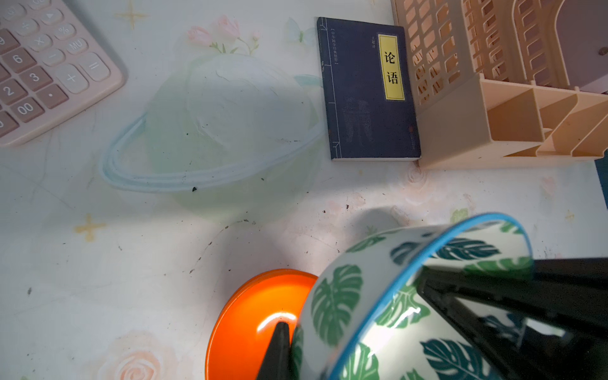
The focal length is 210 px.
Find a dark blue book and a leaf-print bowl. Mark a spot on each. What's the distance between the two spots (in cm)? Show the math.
Dark blue book: pixel (372, 125), depth ≈ 28.3 cm
Leaf-print bowl: pixel (362, 326), depth ≈ 5.7 cm
Difference across the image ≈ 15.1 cm
Depth difference = 28.3 - 5.7 = 22.6 cm
Distance = sqrt(difference across the image^2 + depth difference^2) = sqrt(15.1^2 + 22.6^2) = 27.2 cm
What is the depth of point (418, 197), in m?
0.300
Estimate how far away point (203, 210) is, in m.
0.224
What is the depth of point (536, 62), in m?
0.294
